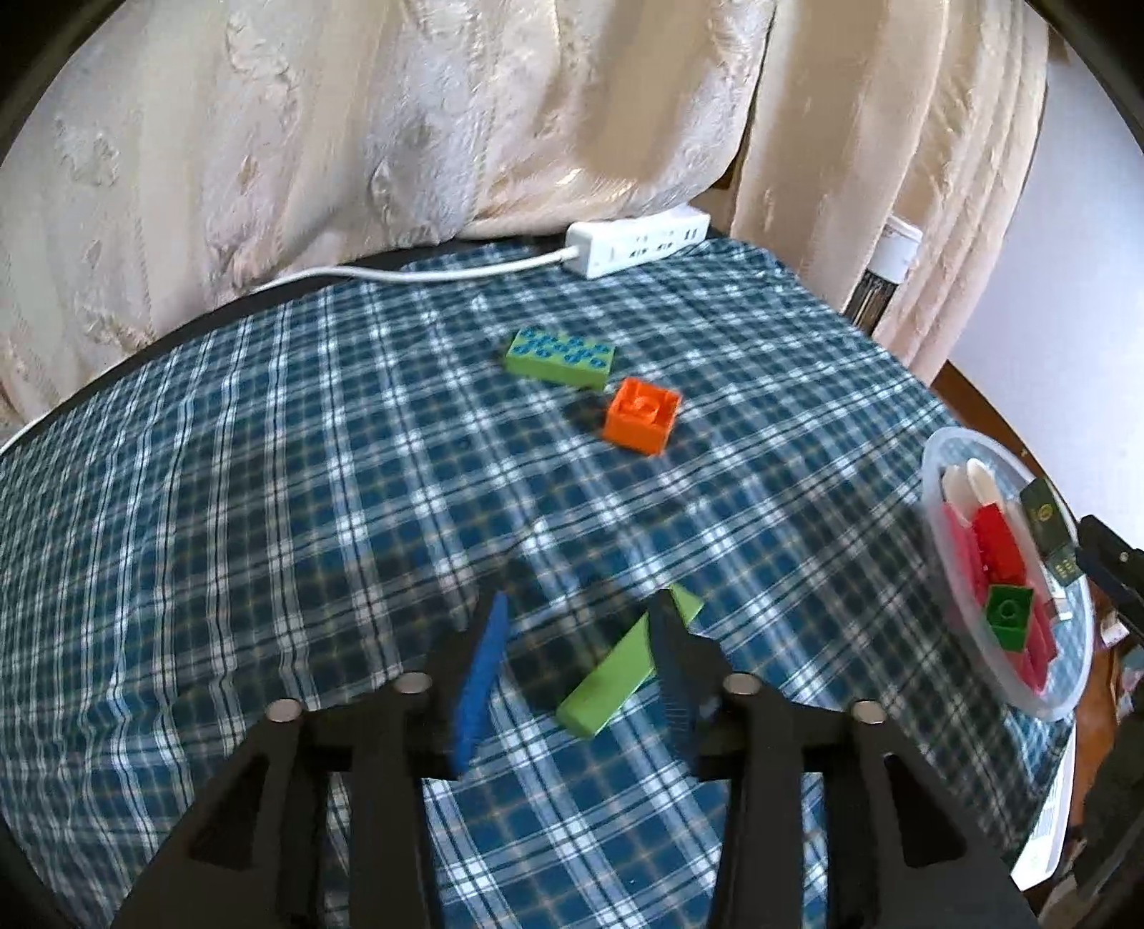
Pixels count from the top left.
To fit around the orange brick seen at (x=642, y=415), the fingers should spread 3.4 centimeters.
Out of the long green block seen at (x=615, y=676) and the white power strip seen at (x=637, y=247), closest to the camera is the long green block.
